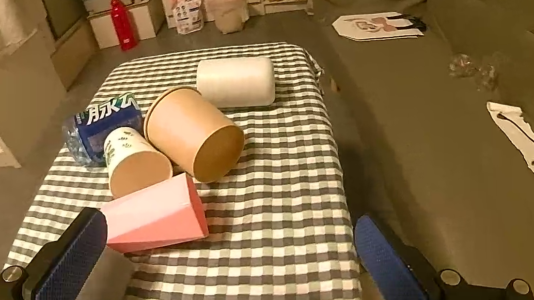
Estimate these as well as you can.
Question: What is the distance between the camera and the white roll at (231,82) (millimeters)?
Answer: 394 millimeters

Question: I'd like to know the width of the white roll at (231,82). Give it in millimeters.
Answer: 68 millimeters

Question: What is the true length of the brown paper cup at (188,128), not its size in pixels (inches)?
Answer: 4.5 inches

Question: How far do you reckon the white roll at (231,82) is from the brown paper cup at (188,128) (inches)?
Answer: 4.7 inches

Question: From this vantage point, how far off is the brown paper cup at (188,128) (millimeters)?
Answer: 302 millimeters

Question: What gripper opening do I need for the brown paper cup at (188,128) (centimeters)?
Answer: 7.2 centimeters

